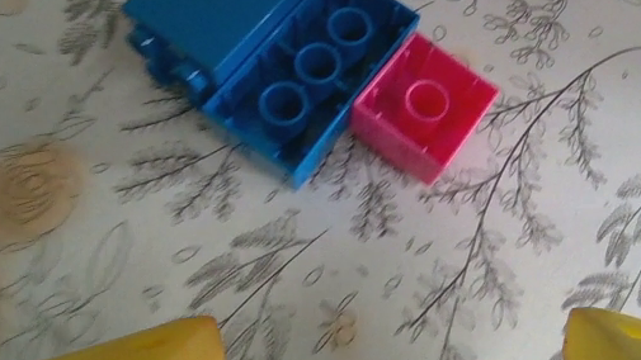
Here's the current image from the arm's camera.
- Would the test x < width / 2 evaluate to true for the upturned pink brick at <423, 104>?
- no
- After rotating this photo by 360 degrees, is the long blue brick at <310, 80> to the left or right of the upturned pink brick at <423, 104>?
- left
